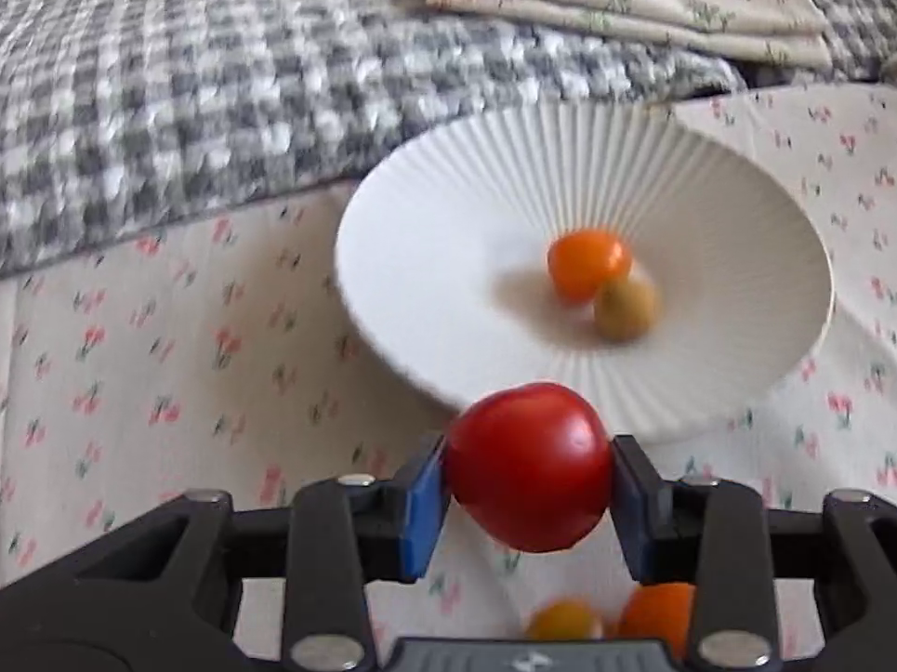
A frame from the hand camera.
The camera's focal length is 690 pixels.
- Work out whether the red tomato at (x=526, y=460) or the white ribbed plate is the more distant one.
- The white ribbed plate.
- Do you know how wide the orange tomato at (x=583, y=259) is?
- 3.5cm.
- For my depth test, please say which of the orange tomato at (x=583, y=259) and the small orange at (x=655, y=612) is the farther object.
- The orange tomato.
